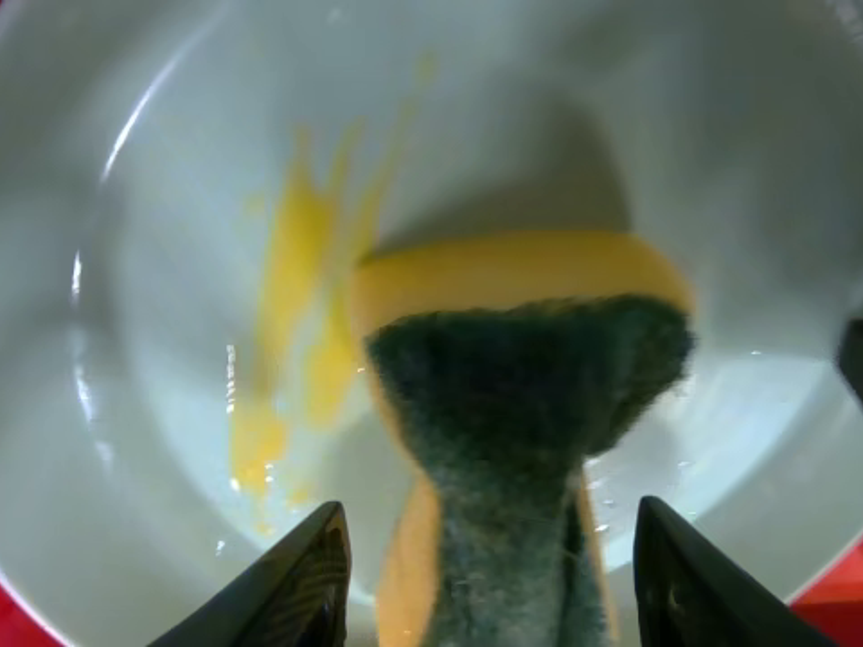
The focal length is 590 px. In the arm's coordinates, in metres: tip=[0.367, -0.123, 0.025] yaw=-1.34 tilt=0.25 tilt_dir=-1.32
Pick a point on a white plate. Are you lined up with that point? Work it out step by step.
White plate: at (795, 133)
Going straight down, the gripper lands at: (489, 532)
Error right in the picture ≈ 0.068 m
Error up in the picture ≈ 0.057 m
Picture right, in the arm's axes = (cos(yaw), sin(yaw)) = (cos(-1.34), sin(-1.34)) = (0.229, -0.973)
Picture up, in the arm's axes = (-sin(yaw), cos(yaw)) = (0.973, 0.229)
Move = error right × picture right + error up × picture up = 0.068 × (0.229, -0.973) + 0.057 × (0.973, 0.229) = (0.071, -0.053) m
Goal = tip + move = (0.367, -0.123) + (0.071, -0.053) = (0.438, -0.176) m
Distance to move = √(0.071² + (-0.053)²) = 0.089 m
Lined up (within 0.02 m)? 0.089 ≥ 0.02, so no
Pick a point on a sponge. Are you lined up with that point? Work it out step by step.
Sponge: at (520, 326)
Going straight down, the gripper lands at: (489, 532)
Error right in the picture ≈ 0.004 m
Error up in the picture ≈ 0.035 m
Picture right, in the arm's axes = (cos(yaw), sin(yaw)) = (cos(-1.34), sin(-1.34)) = (0.229, -0.973)
Picture up, in the arm's axes = (-sin(yaw), cos(yaw)) = (0.973, 0.229)
Move = error right × picture right + error up × picture up = 0.004 × (0.229, -0.973) + 0.035 × (0.973, 0.229) = (0.035, 0.004) m
Goal = tip + move = (0.367, -0.123) + (0.035, 0.004) = (0.402, -0.119) m
Distance to move = √(0.035² + 0.004²) = 0.035 m
Lined up (within 0.02 m)? 0.035 ≥ 0.02, so no
